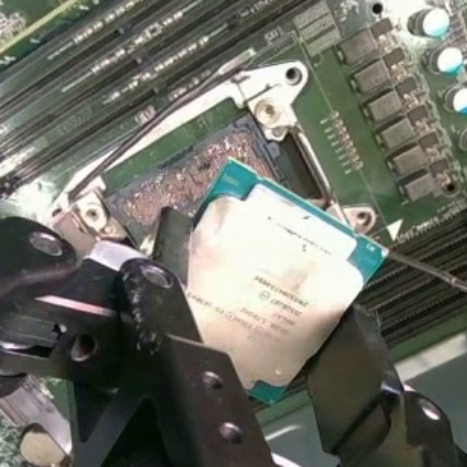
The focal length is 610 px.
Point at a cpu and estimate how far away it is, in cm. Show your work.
Position in the image: (277, 285)
Endpoints: (189, 240), (331, 330)
Span in the image = √((331 - 189)² + (330 - 240)²) = 168 px
Real span ≈ 4.3 cm
Depth = focal length × real span / span in the image = 610 × 4.3 / 168 = 15.6 cm
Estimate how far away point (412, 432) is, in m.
0.113
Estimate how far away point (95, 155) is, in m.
0.207
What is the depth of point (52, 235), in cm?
11.0
